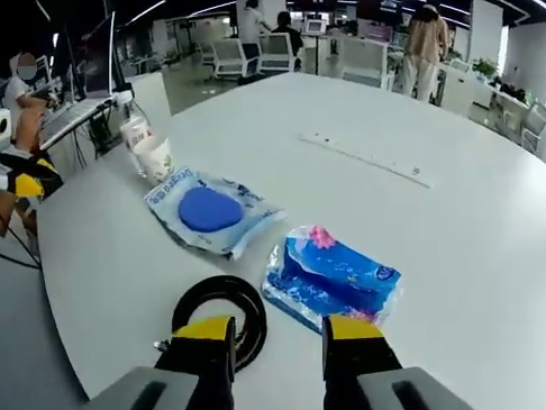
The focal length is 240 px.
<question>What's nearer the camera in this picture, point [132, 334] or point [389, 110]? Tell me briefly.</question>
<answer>Going with point [132, 334].</answer>
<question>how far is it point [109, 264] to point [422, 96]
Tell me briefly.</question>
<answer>2.88 m or so.</answer>
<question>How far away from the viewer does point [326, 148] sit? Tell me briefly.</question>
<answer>0.46 m or so.</answer>
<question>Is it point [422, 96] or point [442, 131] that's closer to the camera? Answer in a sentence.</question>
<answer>Point [442, 131] is nearer the lens.</answer>
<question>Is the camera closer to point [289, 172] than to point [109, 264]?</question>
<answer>no</answer>
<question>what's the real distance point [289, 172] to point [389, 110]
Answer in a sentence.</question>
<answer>They're about 0.46 m apart.</answer>
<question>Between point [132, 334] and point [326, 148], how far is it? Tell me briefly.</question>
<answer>roughly 0.45 m</answer>
